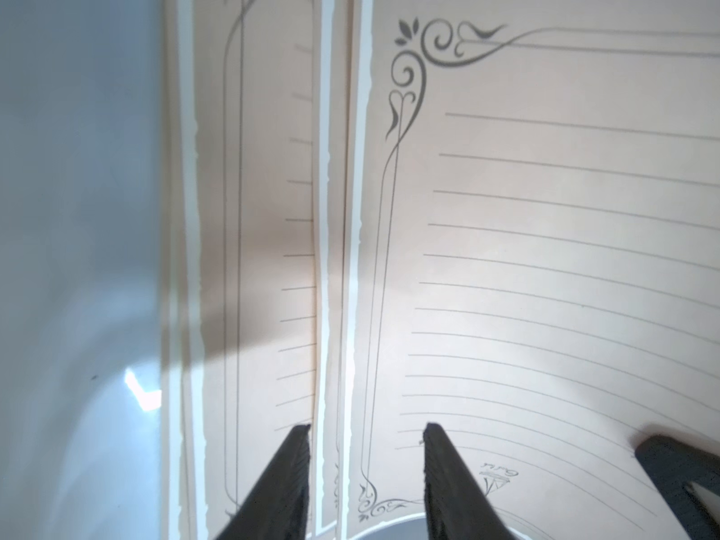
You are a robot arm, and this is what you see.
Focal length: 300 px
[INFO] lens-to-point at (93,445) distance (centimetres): 8.9
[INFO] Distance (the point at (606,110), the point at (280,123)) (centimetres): 10.4
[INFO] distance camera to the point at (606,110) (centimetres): 9.5
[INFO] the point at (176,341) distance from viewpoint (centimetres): 9.5
